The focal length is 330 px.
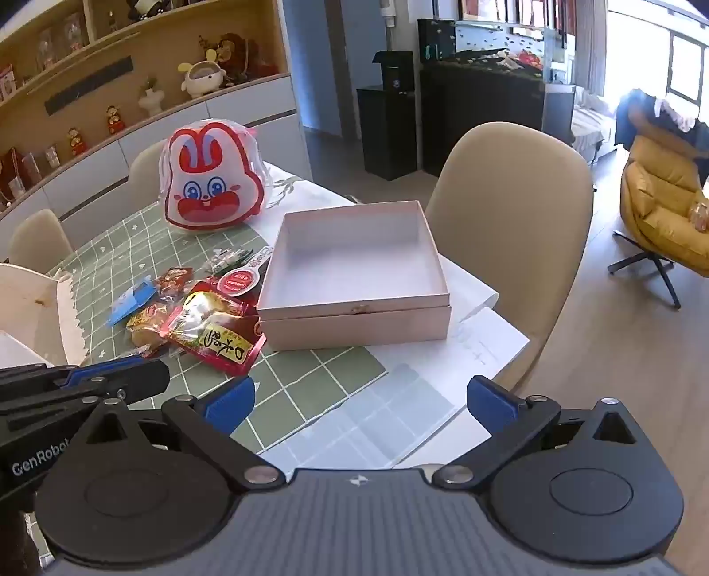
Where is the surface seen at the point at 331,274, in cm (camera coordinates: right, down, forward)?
(-3.6, -3.4, 44.9)

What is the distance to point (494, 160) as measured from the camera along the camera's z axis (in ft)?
2.087

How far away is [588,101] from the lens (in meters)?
2.781

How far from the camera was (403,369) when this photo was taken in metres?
0.336

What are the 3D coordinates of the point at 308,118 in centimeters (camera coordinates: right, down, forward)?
(-55.3, -201.8, 325.5)

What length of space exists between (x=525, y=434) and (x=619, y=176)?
3.696 meters

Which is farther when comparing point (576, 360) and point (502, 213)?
point (576, 360)

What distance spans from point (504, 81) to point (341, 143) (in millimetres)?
1962

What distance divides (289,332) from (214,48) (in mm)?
1638

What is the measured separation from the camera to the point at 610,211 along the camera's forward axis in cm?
193.0

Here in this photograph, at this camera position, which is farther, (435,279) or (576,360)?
(576,360)

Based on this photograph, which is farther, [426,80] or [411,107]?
[411,107]

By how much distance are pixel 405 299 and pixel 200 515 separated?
29.1 cm

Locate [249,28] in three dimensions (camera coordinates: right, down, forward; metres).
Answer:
(-0.553, -1.379, 1.189)

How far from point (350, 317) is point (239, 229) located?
35.2 cm

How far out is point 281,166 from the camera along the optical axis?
1533 millimetres

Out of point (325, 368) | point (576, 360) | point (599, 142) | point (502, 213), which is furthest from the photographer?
point (599, 142)

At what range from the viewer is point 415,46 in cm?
177.6

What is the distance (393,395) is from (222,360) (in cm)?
19.2

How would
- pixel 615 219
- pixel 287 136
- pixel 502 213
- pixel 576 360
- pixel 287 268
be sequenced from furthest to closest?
1. pixel 615 219
2. pixel 287 136
3. pixel 576 360
4. pixel 502 213
5. pixel 287 268

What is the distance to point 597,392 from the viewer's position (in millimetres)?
1040

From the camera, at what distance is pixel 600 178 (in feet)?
7.668

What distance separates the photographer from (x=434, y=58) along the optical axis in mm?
1761
